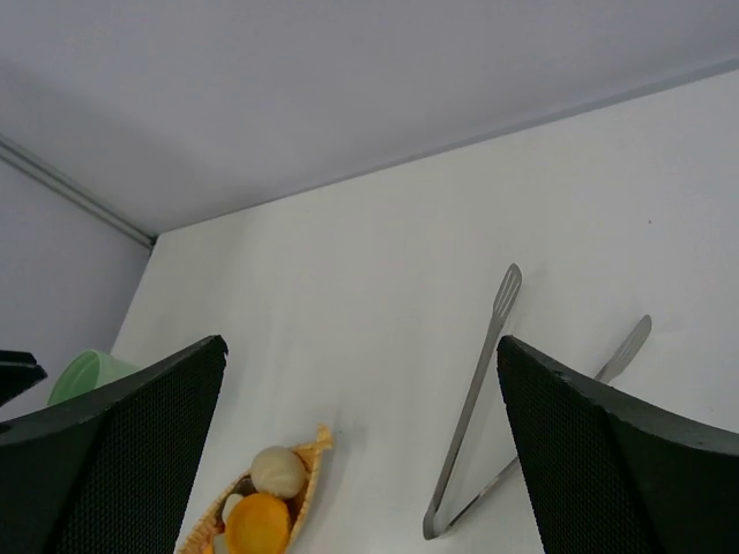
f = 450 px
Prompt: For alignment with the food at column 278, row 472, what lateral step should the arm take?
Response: Looks like 88mm left.

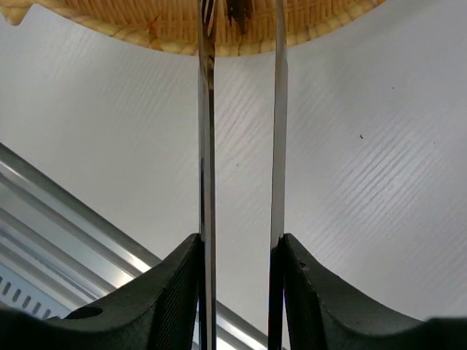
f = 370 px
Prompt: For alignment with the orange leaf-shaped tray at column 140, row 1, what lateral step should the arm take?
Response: Looks like 64mm left.

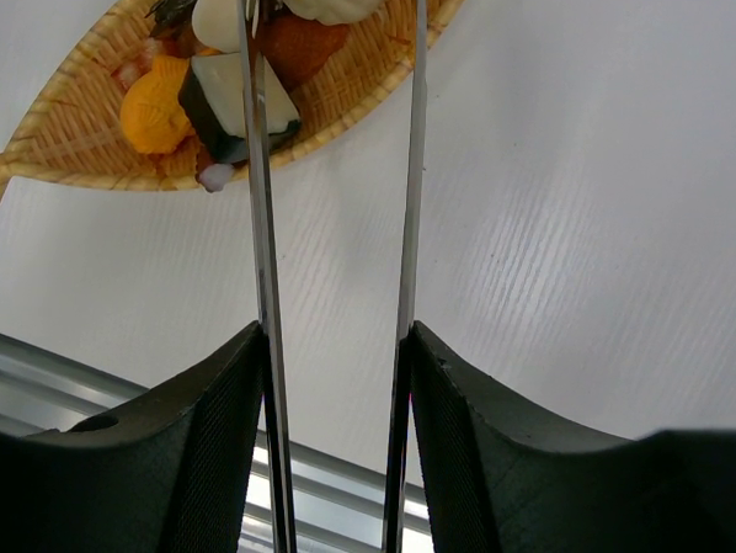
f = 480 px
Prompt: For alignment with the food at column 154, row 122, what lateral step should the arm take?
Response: Looks like 88mm left.

